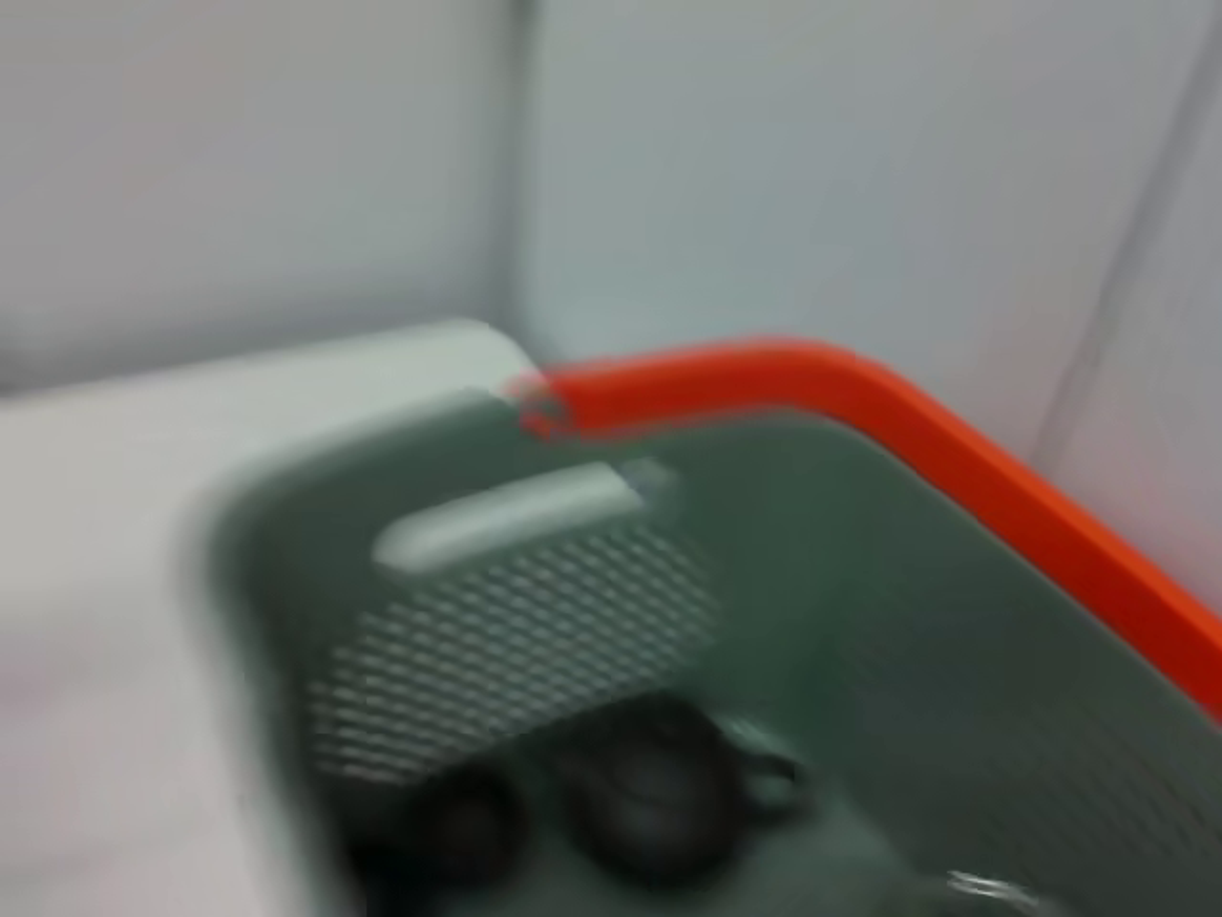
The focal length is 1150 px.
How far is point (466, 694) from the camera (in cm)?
44.3
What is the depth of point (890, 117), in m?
0.425
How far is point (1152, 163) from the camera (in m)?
0.338
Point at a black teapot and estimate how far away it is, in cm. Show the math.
Location: (659, 803)
Opposite edges: (569, 741), (743, 840)
Span in pixels = √((743 - 569)² + (840 - 741)²) = 200 px
Actual span ≈ 7.7 cm
Distance from the camera = focal length × actual span / span in pixels = 1150 × 7.7 / 200 = 44.3 cm
